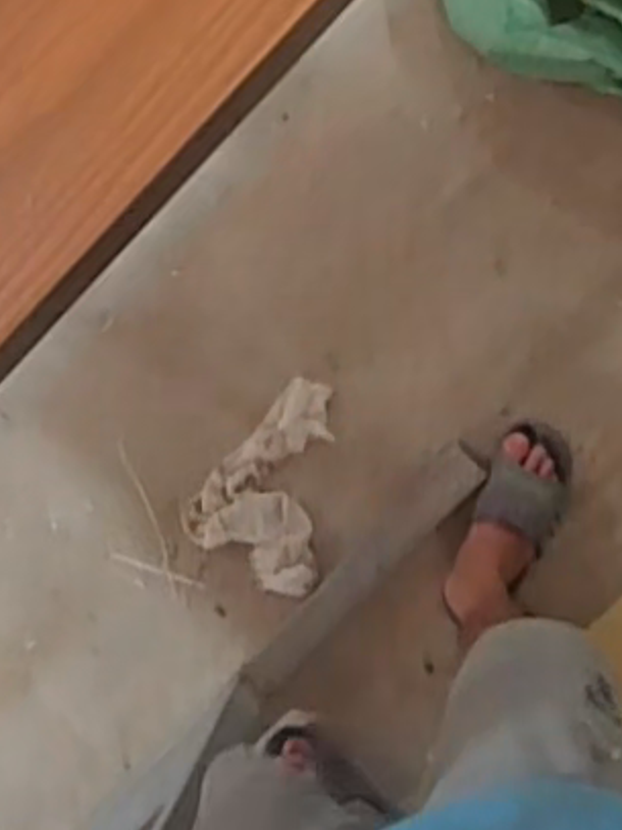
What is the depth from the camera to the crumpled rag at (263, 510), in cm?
138.0
